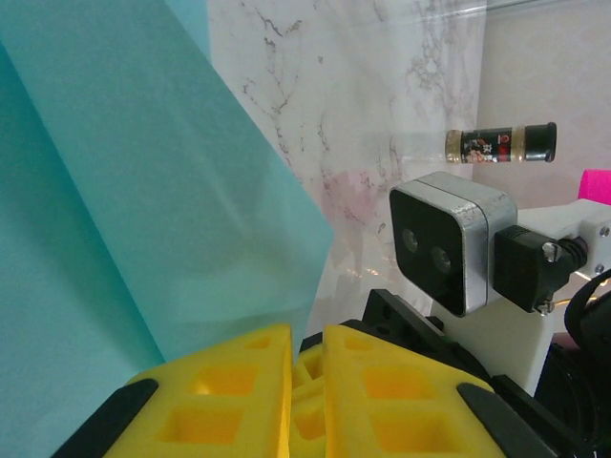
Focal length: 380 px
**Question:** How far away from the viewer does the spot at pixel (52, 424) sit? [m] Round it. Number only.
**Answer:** 0.09

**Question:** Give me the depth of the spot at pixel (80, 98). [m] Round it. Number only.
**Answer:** 0.08

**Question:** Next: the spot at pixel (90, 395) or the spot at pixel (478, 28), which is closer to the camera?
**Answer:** spot at pixel (90, 395)

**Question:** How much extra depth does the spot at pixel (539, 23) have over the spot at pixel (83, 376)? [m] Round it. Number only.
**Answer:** 0.53

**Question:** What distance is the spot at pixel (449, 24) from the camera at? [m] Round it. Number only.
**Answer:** 0.40

